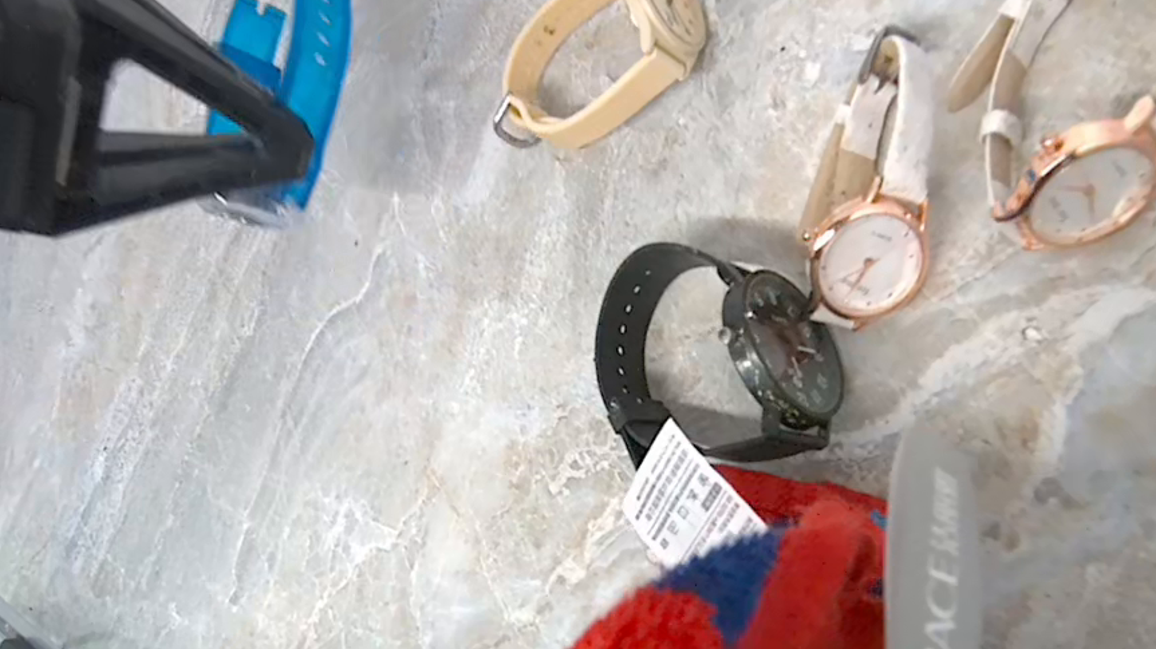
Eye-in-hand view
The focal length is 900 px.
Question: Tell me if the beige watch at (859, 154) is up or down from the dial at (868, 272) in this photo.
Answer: up

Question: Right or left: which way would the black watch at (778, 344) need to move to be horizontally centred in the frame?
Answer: left

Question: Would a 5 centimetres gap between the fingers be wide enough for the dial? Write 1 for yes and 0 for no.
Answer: 1

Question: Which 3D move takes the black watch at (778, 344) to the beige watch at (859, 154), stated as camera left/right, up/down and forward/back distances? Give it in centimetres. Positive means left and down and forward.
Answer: (-2.3, -4.8, 0.8)

